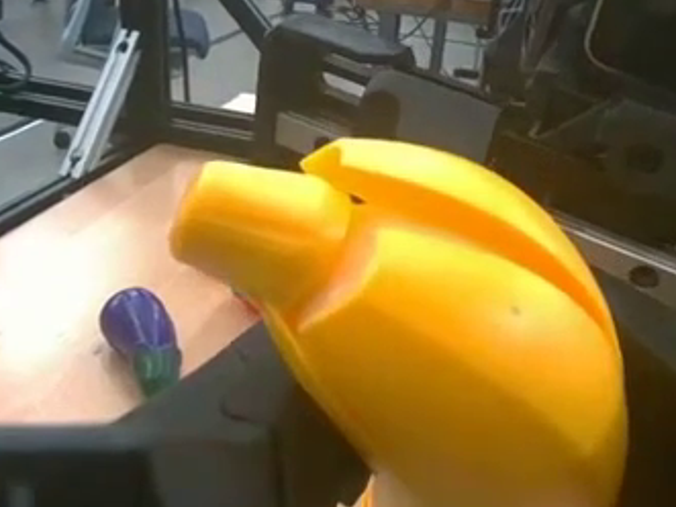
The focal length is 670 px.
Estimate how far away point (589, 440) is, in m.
0.07
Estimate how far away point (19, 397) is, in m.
0.34
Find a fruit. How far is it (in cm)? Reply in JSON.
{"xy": [425, 348], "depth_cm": 6.6}
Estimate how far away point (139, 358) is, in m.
0.35
